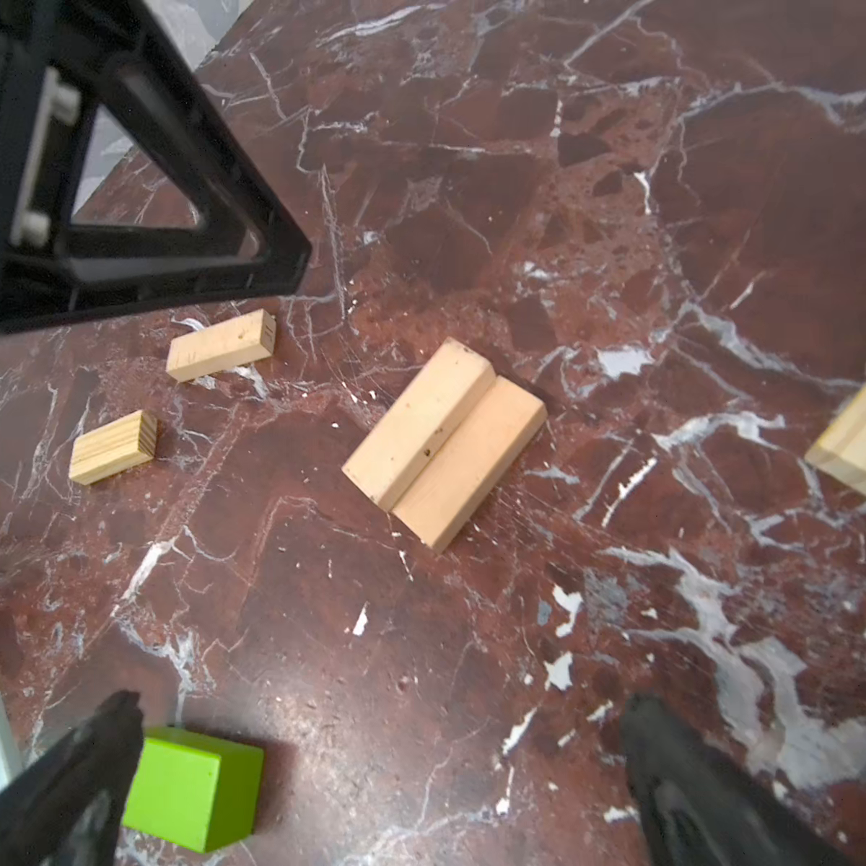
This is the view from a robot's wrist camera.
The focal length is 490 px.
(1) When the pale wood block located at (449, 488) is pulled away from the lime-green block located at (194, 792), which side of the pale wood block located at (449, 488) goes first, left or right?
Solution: right
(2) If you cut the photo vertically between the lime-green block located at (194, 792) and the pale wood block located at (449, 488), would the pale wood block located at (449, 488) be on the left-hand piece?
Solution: no
